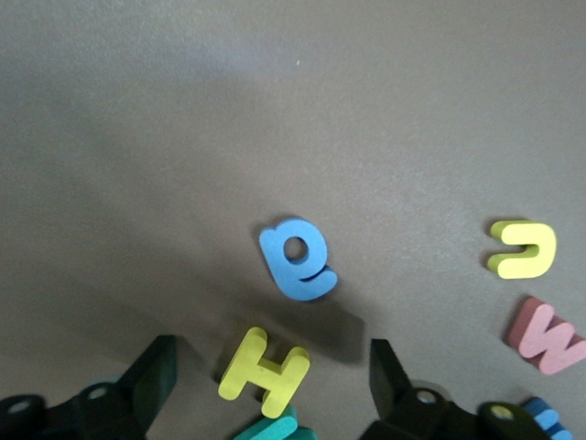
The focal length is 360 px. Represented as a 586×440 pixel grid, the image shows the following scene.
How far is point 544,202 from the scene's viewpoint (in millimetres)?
148

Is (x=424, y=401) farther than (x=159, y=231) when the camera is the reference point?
No

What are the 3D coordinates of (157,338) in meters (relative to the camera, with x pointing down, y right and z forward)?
(0.047, -0.057, 0.145)

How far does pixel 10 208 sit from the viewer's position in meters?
0.132

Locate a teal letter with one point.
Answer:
(270, 429)

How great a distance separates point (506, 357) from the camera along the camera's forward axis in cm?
16.1

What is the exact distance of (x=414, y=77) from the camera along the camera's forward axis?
134mm

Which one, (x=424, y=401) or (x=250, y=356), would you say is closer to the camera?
(x=424, y=401)

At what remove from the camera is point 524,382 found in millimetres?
164

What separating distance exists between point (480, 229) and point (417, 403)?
0.261 ft

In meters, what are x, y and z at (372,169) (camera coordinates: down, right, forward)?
(-0.022, 0.030, 0.140)

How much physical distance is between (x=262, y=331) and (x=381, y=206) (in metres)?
0.071

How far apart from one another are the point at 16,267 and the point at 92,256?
0.096 ft

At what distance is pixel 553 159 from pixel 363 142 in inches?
3.17

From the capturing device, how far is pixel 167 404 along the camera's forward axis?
153mm

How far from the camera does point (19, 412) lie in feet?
0.314

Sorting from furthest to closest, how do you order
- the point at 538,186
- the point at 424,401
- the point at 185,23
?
the point at 538,186
the point at 185,23
the point at 424,401

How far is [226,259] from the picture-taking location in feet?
0.467
